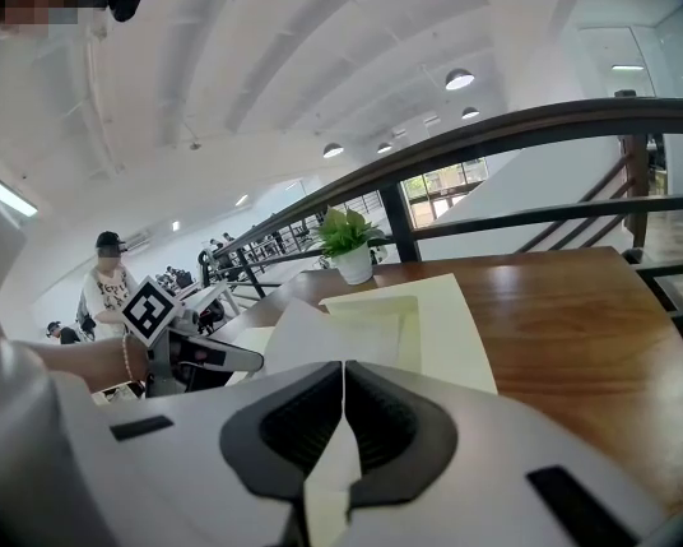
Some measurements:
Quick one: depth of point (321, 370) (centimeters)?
9 cm

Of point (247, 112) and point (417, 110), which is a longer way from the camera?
point (417, 110)

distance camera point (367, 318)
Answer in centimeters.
33 cm

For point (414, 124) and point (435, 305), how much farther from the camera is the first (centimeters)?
413 cm

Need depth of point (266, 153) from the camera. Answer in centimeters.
380 cm

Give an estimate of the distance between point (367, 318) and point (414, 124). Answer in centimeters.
617 cm

